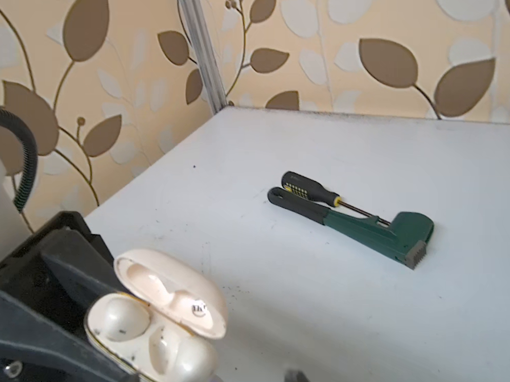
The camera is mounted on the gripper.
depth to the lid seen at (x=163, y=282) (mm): 143
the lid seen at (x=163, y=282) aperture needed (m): 0.022
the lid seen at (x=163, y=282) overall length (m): 0.053
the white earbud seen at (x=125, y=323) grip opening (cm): 1.8
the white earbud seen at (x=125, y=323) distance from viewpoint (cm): 13.5
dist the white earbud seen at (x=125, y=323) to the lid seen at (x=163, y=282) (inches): 0.8
